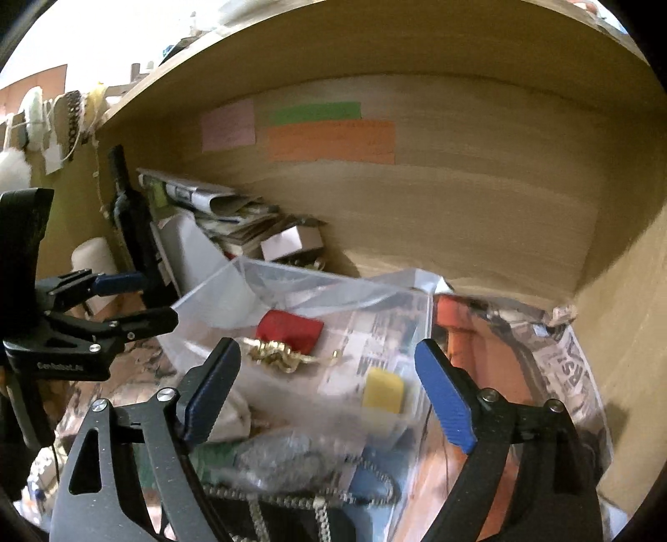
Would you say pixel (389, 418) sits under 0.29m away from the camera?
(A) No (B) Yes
B
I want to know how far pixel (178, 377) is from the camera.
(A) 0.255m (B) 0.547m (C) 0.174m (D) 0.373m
A
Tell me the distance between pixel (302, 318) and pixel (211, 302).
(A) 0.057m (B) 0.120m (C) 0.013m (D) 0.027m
B
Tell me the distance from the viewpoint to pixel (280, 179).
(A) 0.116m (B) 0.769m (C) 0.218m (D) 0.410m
D
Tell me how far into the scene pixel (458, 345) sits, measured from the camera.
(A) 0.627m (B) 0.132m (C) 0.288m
C
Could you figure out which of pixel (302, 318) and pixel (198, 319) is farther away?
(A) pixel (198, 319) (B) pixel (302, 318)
B
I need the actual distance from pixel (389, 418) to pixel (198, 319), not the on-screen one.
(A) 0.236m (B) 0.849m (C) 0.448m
A
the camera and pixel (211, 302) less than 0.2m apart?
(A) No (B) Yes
A
